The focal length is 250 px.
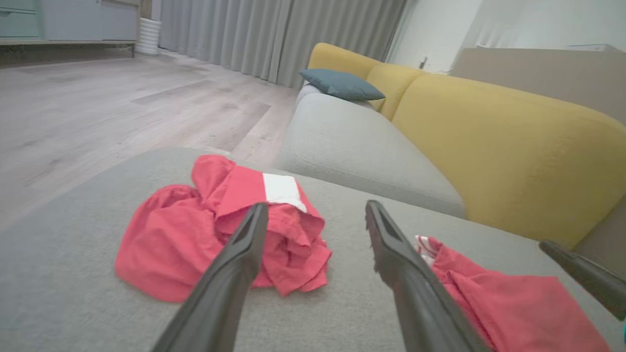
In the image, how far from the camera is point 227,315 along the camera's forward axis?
61 mm

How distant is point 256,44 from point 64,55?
2.078 metres

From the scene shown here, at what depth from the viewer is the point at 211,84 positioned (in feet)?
7.980

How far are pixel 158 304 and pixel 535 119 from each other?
2.867 feet

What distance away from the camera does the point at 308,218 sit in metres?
0.262

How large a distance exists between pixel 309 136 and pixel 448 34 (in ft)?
5.792

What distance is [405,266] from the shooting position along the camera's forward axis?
70 mm

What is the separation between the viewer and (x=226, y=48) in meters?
3.411

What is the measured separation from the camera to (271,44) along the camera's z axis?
339.2 cm

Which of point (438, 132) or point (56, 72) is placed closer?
point (438, 132)

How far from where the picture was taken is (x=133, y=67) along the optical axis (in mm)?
2170

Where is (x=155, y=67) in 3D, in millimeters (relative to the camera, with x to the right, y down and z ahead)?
(-1504, -1041, 2389)

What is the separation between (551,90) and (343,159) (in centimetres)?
93.8

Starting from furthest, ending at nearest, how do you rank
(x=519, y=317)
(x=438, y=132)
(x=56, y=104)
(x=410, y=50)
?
(x=410, y=50) > (x=56, y=104) > (x=438, y=132) > (x=519, y=317)

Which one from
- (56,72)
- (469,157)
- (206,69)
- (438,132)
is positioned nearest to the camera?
(469,157)

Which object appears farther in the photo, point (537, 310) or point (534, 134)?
point (534, 134)

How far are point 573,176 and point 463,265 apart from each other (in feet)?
1.799

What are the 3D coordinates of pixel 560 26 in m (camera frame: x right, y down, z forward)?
(1.293, -0.788, 1.231)

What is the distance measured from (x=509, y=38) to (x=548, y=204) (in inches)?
59.15

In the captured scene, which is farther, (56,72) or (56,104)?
(56,72)

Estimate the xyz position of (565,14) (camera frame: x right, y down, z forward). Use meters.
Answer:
(1.308, -0.841, 1.216)

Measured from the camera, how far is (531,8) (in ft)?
4.766

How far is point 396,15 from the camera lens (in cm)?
325.3
